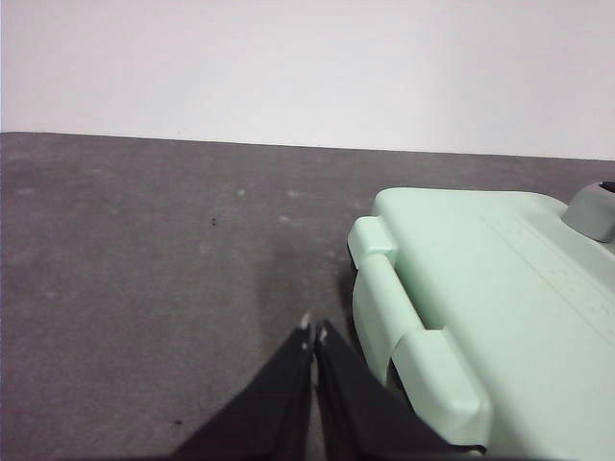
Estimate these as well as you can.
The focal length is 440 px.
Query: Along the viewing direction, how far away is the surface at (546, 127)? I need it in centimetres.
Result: Roughly 76.9 centimetres.
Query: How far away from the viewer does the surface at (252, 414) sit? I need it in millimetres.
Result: It's roughly 75 millimetres from the lens.
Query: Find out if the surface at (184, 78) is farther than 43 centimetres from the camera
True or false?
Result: True
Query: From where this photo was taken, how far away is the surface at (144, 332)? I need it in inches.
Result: Somewhere near 12.1 inches.
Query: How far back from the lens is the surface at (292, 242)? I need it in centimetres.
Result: Maybe 44.0 centimetres.
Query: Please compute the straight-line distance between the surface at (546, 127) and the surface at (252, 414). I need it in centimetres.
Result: Straight line: 83.6 centimetres.
